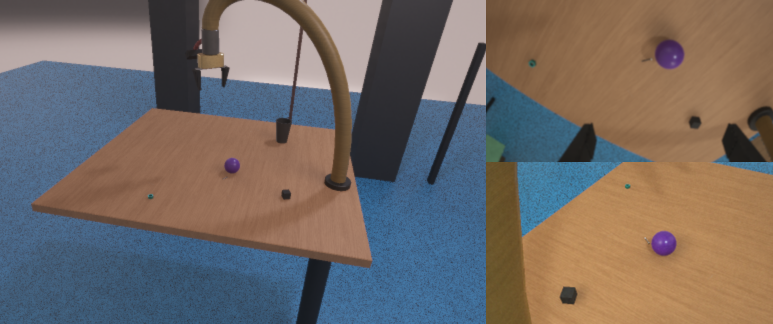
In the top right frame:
Which of the ball or the cube is nearest the gripper's fingertips?
The ball.

